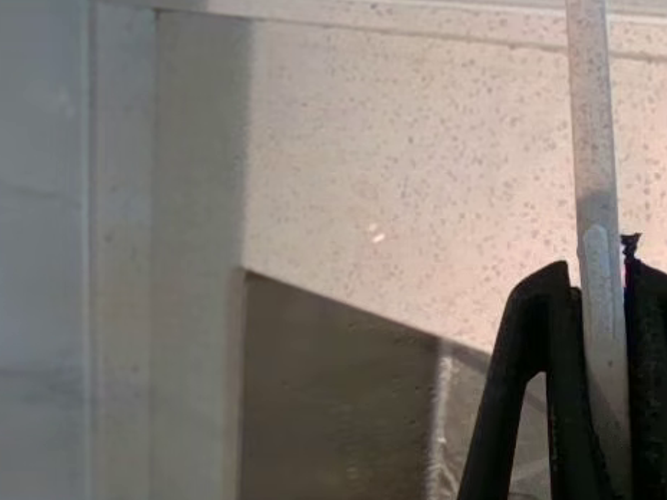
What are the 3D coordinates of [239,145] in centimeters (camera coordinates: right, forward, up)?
(-5.8, 64.3, 6.9)

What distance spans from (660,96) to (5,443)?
1.710 feet

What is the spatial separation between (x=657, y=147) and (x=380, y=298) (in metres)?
0.208

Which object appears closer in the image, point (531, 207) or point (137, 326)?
point (531, 207)

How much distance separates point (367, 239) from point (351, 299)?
0.136ft

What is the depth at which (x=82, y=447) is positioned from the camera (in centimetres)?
73.6

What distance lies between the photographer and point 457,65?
49.4cm

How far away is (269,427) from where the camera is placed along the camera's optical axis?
0.706 m

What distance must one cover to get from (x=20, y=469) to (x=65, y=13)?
321 mm

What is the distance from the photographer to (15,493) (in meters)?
0.711

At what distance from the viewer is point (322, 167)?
0.583 meters

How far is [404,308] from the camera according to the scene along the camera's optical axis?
1.762 feet

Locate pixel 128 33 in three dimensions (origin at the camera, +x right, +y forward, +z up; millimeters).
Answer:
(-134, 682, 147)

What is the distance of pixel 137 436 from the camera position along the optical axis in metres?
0.759

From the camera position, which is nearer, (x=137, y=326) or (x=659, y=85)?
(x=659, y=85)

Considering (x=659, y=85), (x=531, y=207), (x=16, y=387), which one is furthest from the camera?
(x=16, y=387)

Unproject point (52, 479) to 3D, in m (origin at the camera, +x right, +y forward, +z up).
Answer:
(-0.204, 0.725, -0.172)

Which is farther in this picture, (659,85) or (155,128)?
(155,128)

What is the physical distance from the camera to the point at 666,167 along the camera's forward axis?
39.9cm

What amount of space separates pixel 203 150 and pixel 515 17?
30.0 cm

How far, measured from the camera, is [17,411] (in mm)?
698

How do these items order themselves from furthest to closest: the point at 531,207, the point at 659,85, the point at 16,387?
the point at 16,387 → the point at 531,207 → the point at 659,85

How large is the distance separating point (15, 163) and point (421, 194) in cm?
29.0
